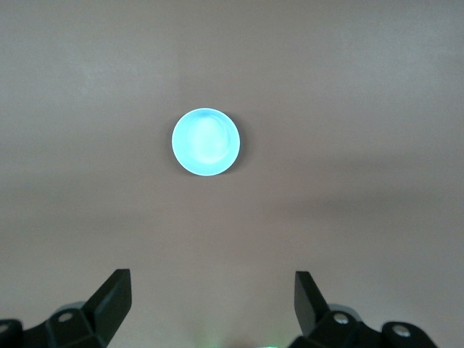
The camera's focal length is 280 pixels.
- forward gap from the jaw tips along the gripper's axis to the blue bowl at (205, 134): 382 millimeters
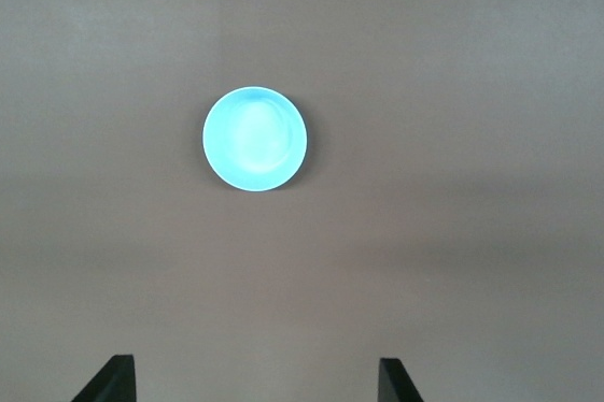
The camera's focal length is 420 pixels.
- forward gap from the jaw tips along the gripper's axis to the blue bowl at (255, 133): 370 millimeters
